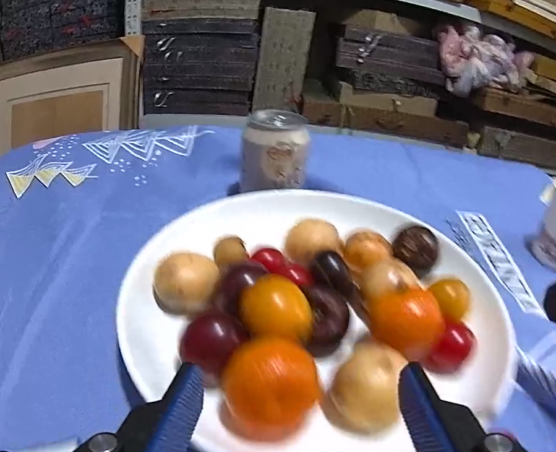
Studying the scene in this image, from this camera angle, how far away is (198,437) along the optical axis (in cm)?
14.3

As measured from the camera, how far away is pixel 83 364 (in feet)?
0.683

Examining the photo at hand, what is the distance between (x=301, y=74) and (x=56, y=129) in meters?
0.858

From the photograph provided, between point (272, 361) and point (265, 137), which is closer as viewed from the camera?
point (272, 361)

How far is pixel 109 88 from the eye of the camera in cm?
110.2

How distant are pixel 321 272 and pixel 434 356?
89 mm

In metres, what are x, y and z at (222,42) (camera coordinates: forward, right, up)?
(1.162, -0.190, 0.617)

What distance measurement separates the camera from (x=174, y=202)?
0.380 m

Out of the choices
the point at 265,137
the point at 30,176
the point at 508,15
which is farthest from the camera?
the point at 508,15

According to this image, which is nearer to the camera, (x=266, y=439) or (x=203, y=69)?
(x=266, y=439)

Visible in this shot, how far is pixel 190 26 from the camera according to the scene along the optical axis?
1127mm

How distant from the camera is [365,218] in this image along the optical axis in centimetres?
32.8

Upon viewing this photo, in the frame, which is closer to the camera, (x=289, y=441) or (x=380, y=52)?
(x=289, y=441)

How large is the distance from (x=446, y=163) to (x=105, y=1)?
1.245 m

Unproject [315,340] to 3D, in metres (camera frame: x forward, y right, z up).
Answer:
(0.211, 0.021, -0.066)

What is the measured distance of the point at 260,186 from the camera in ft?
1.157

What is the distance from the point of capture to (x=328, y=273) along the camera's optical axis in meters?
0.239

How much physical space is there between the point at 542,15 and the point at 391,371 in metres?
1.450

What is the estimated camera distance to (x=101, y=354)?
216mm

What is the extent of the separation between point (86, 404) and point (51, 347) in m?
0.056

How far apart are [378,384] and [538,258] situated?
0.298 meters

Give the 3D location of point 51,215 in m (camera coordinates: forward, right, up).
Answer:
(0.344, -0.234, 0.017)

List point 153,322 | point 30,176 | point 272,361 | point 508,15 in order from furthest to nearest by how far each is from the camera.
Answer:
point 508,15 → point 30,176 → point 153,322 → point 272,361
